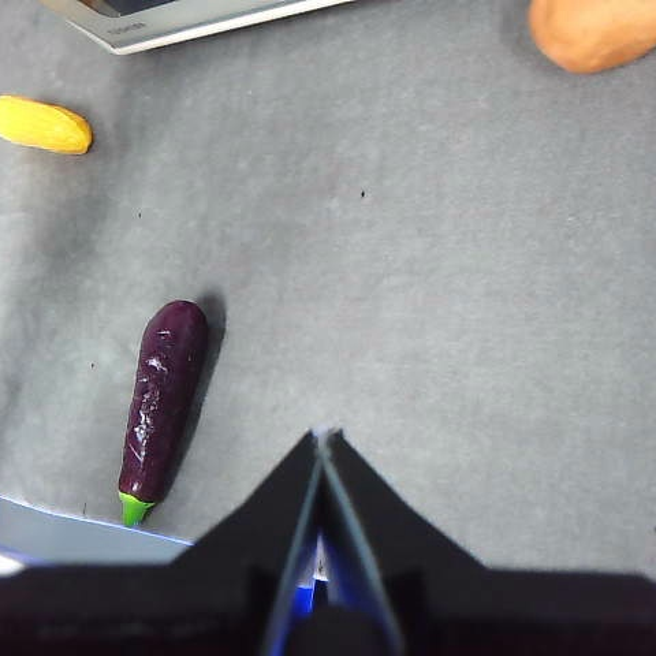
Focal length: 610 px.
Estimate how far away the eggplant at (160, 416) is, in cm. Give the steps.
True span ≈ 16.2 cm
Endpoints: (142, 517), (182, 300)
Span in the image = √((182 - 142)² + (517 - 300)²) = 221 px
Depth = focal length · true span / span in the image = 610 · 16.2 / 221 = 44.7 cm
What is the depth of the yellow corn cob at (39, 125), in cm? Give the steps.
True span ≈ 4.0 cm
Endpoints: (35, 146), (45, 104)
Span in the image = √((45 - 35)² + (146 - 104)²) = 43 px
Depth = focal length · true span / span in the image = 610 · 4.0 / 43 = 56.7 cm
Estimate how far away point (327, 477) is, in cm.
11.0
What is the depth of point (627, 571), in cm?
31.2
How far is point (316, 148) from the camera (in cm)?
45.8
